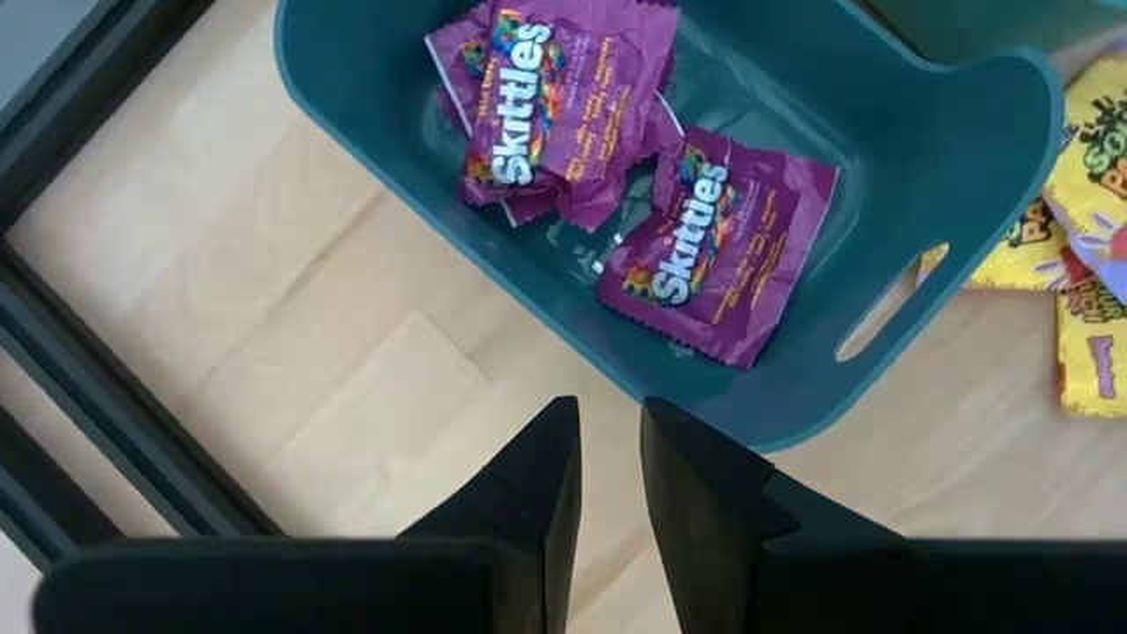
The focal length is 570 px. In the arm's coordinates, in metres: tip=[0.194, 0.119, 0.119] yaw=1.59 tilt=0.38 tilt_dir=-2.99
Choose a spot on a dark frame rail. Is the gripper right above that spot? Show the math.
Dark frame rail: pixel (138, 448)
Where the gripper would land: (615, 397)
Gap right in the image ≈ -0.192 m
Gap up in the image ≈ -0.026 m
Image right, in the arm's axes = (cos(yaw), sin(yaw)) = (cos(1.59), sin(1.59)) = (-0.019, 1.000)
Image up, in the arm's axes = (-sin(yaw), cos(yaw)) = (-1.000, -0.019)
Move = gap right × image right + gap up × image up = -0.192 × (-0.019, 1.000) + (-0.026) × (-1.000, -0.019) = (0.030, -0.192) m
Target = tip + move = (0.194, 0.119) + (0.030, -0.192) = (0.224, -0.073) m
Length of the move = √(0.030² + (-0.192)²) = 0.194 m
Lined up (within 0.02 m)? 0.194 ≥ 0.02, so no
